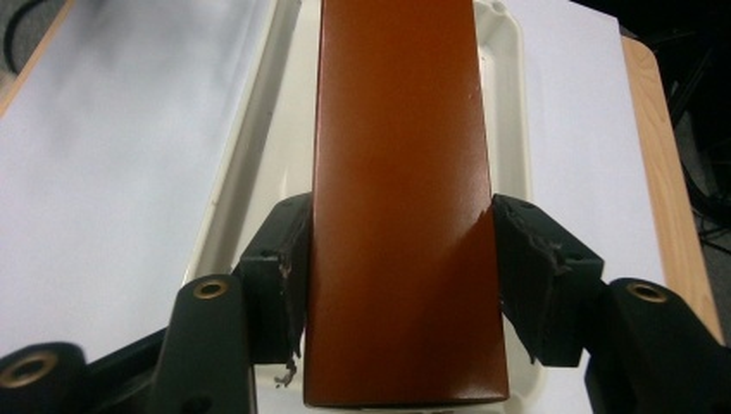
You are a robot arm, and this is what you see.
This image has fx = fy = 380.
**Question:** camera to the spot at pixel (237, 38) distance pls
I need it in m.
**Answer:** ~0.292 m

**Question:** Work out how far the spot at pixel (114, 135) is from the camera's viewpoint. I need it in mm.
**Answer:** ~242 mm

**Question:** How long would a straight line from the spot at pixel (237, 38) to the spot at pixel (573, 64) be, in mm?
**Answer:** ~331 mm

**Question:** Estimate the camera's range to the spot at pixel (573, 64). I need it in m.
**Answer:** ~0.387 m

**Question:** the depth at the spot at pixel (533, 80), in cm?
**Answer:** ~36.3 cm

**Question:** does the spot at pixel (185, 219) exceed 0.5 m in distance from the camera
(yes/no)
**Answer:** no

